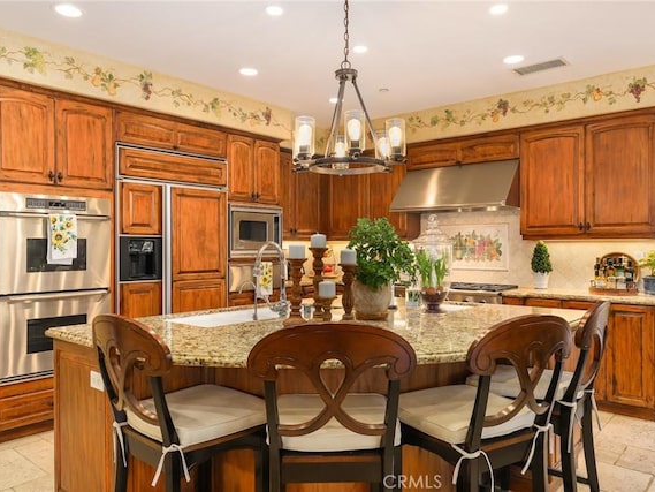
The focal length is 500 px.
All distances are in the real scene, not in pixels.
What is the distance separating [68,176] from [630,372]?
4.50 meters

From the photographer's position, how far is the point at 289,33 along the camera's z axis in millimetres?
3441

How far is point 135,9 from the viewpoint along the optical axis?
10.2ft

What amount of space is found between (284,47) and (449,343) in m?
2.67

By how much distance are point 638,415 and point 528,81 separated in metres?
2.88

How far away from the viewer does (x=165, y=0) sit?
298cm

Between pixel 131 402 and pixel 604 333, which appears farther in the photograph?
pixel 604 333

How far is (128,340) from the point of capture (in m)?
1.61

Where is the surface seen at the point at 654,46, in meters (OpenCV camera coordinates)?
(2.39, -1.45, 3.68)

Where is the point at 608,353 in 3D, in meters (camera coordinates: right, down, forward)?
(2.22, 0.85, 3.98)

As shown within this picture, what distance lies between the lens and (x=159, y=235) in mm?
4225

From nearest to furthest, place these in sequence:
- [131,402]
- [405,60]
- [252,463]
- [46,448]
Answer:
1. [131,402]
2. [252,463]
3. [46,448]
4. [405,60]

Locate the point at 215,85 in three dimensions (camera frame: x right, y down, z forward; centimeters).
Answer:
(-102, -146, 458)

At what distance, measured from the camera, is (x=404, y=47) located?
12.1 ft

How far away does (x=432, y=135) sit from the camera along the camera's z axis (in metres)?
5.35

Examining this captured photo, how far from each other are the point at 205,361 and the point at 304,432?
408mm

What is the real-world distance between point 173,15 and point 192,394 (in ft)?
7.88

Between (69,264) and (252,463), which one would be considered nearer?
(252,463)

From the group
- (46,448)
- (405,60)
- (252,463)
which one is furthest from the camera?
(405,60)

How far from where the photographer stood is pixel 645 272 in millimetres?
4359

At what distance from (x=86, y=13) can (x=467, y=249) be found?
4066 millimetres

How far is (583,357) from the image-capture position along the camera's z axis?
6.19ft
